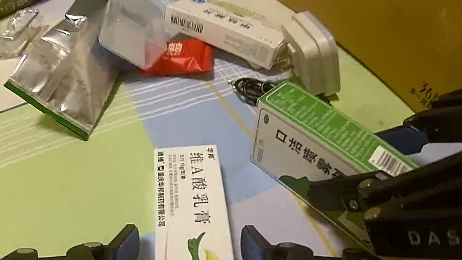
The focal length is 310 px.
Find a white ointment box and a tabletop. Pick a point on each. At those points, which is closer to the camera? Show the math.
White ointment box: pixel (195, 224), depth ≈ 15.1 cm
Tabletop: pixel (33, 183), depth ≈ 20.5 cm
Depths: 15.1 < 20.5
Closer to the camera: white ointment box
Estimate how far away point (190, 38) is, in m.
0.30
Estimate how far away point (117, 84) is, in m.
0.27
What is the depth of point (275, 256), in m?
0.10
